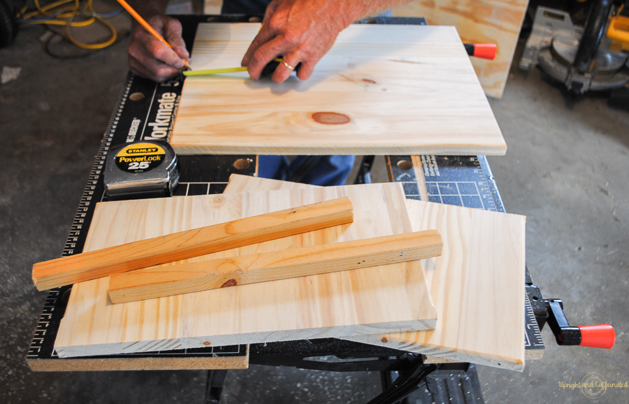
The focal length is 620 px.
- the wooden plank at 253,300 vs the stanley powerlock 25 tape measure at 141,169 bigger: The wooden plank.
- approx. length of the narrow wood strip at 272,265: 31.2 centimetres.
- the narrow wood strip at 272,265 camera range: 57.2 centimetres.
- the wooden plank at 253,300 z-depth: 57.5 centimetres.
